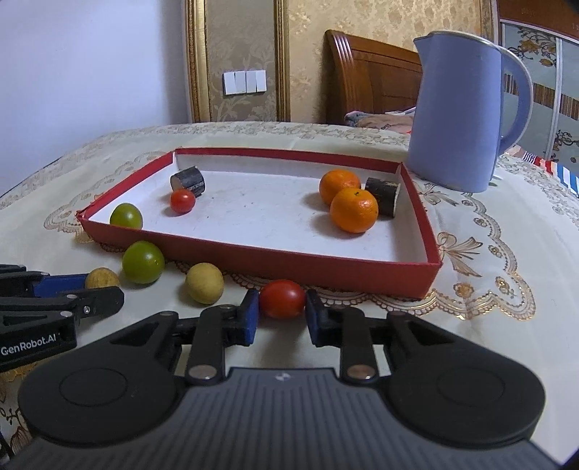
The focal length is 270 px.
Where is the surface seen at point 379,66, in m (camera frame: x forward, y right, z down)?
(1.118, 0.494, -0.820)

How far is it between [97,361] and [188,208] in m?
0.230

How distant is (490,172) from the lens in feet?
1.029

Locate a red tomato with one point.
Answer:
(282, 298)

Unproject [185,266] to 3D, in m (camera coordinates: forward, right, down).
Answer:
(0.205, -0.077, 0.030)

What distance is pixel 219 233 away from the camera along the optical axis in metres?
0.242

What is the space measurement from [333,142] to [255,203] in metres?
0.267

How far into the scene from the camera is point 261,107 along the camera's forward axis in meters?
1.004

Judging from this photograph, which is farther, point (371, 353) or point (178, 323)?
point (178, 323)

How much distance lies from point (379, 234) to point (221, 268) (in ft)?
0.463

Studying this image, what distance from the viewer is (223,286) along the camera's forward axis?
176 millimetres

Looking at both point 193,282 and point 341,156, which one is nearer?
point 193,282

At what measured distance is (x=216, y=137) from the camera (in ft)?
1.690

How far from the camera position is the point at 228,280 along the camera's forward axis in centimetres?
19.2

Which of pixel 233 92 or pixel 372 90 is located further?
pixel 372 90

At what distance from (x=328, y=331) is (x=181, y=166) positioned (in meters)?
0.343

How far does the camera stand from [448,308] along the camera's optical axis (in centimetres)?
15.9

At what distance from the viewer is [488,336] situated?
13.2 cm
